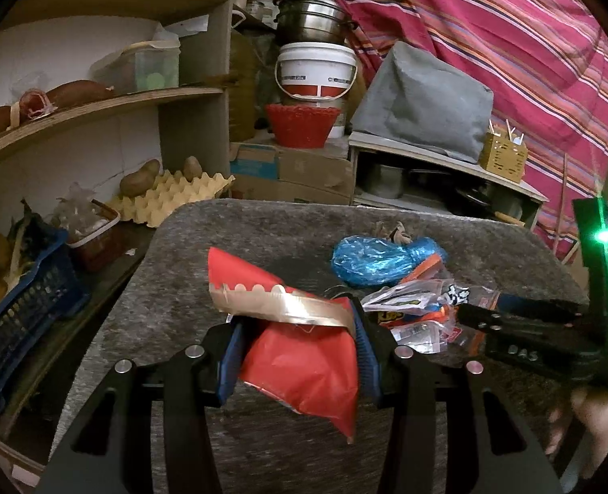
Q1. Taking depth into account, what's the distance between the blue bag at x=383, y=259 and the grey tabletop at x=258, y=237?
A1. roughly 15.0 centimetres

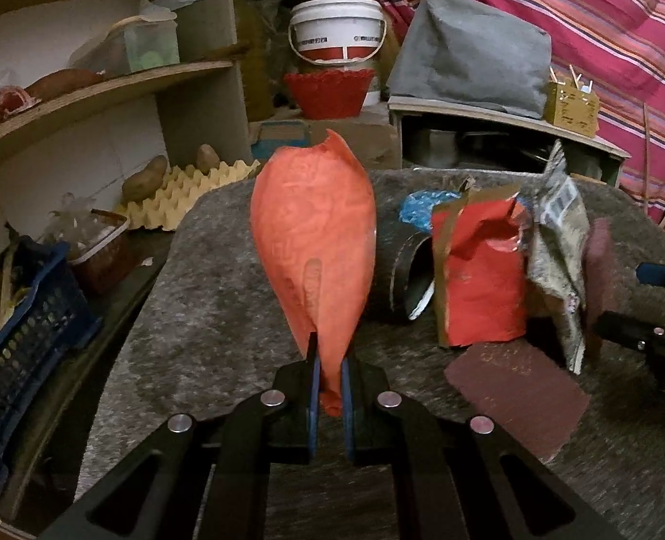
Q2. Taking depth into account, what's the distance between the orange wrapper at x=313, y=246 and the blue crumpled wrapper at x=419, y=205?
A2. roughly 17.3 centimetres

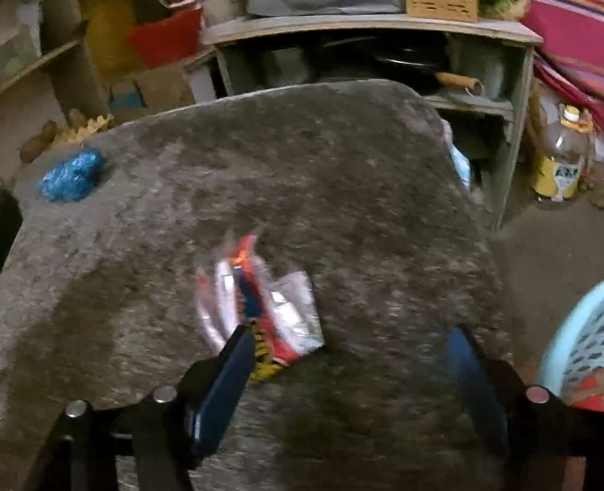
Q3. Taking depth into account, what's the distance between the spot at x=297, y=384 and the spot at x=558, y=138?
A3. roughly 99.5 centimetres

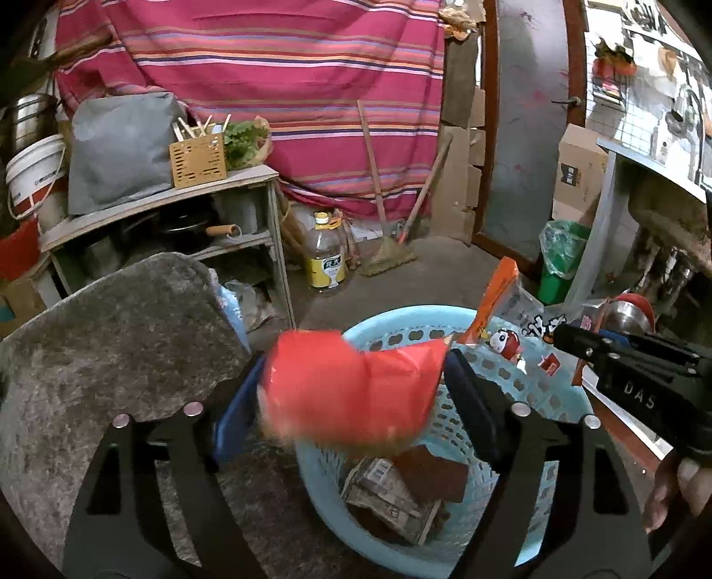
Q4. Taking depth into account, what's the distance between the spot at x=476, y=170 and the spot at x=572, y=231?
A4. roughly 70.8 centimetres

